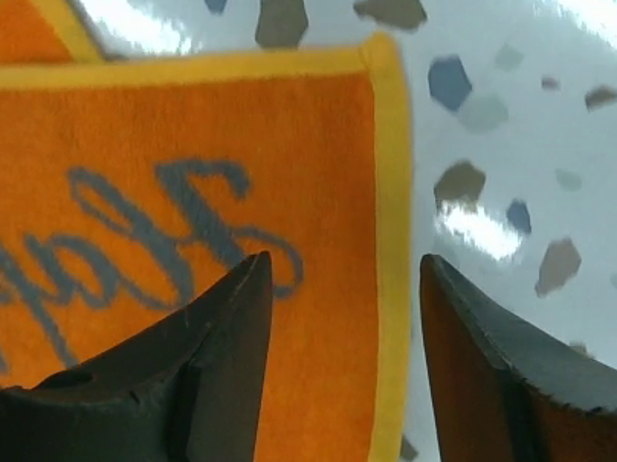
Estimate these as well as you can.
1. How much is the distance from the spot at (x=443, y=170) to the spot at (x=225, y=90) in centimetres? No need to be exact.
7 cm.
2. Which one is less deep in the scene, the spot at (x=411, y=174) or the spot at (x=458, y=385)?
The spot at (x=458, y=385).
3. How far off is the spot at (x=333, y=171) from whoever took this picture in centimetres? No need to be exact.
18 cm.
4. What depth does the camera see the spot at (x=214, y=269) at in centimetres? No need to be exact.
19 cm.
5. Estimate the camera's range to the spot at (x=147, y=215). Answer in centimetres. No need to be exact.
19 cm.
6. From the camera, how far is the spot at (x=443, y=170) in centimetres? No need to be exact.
18 cm.
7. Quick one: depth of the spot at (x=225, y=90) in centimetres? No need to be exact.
17 cm.
